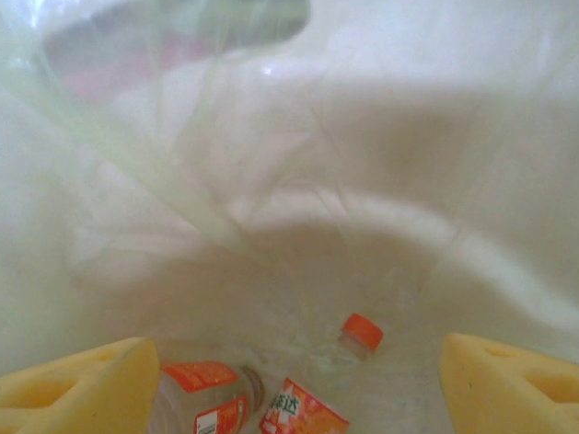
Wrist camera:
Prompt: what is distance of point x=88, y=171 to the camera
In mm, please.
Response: It's 141 mm away.

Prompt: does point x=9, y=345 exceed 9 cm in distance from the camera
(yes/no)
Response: yes

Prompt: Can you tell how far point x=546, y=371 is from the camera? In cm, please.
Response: Around 6.9 cm.

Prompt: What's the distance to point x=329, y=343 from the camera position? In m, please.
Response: Roughly 0.299 m.

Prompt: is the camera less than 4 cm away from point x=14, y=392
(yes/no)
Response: no

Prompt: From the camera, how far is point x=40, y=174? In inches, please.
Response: Estimated at 4.9 in.

